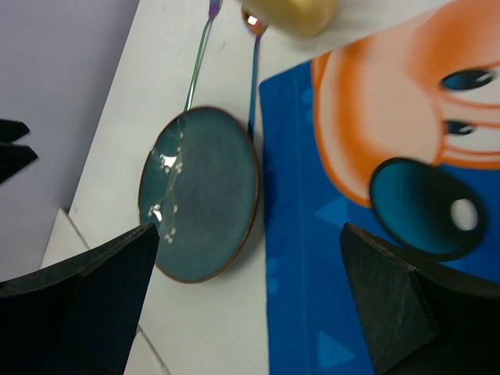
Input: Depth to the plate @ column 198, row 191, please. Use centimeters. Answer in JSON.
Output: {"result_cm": 39.0}
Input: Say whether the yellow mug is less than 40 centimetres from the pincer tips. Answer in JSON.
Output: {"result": true}
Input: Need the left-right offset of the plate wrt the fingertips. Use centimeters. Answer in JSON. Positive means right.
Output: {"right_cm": -6.2}
